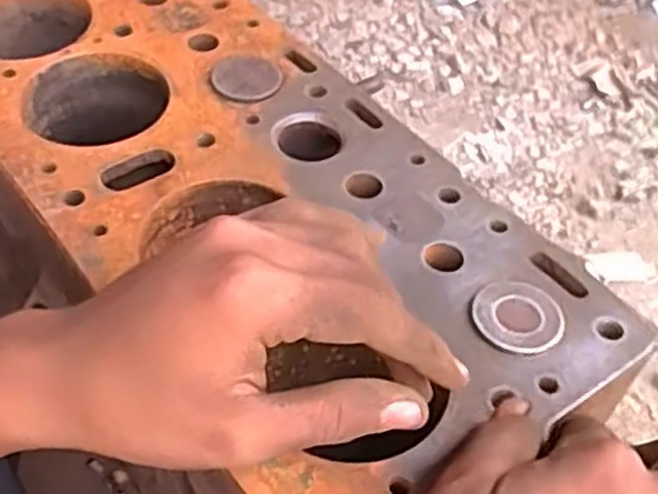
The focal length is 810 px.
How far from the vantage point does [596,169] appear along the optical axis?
7.059 feet

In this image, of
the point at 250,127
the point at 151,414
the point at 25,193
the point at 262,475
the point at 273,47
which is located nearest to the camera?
the point at 151,414

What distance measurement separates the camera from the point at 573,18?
2.601m

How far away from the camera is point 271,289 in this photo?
259 millimetres

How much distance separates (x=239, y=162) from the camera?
1.309ft

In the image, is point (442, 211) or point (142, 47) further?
point (142, 47)

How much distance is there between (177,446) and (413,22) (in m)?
2.415

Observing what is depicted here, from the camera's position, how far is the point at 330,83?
446 mm

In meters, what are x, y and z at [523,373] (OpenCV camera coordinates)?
(0.076, 0.051, 0.326)

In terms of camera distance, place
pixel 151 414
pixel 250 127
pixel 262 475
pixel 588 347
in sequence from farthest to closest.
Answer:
pixel 250 127
pixel 588 347
pixel 262 475
pixel 151 414

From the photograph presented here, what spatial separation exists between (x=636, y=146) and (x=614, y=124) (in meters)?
0.105

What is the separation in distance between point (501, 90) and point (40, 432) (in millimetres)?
2213

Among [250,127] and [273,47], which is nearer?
[250,127]

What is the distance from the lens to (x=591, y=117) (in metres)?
2.293

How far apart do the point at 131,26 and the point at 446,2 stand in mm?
2265

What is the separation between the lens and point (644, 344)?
340mm

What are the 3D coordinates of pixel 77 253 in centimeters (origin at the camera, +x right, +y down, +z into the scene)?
(-11.2, 0.3, 35.3)

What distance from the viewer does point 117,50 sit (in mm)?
454

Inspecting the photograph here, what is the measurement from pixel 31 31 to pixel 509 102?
6.417 ft

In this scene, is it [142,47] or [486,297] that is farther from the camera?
[142,47]

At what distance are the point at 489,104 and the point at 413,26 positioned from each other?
387 millimetres

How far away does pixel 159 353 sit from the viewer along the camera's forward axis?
0.256 metres

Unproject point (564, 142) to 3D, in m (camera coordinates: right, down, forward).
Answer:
(0.614, -0.267, 2.240)
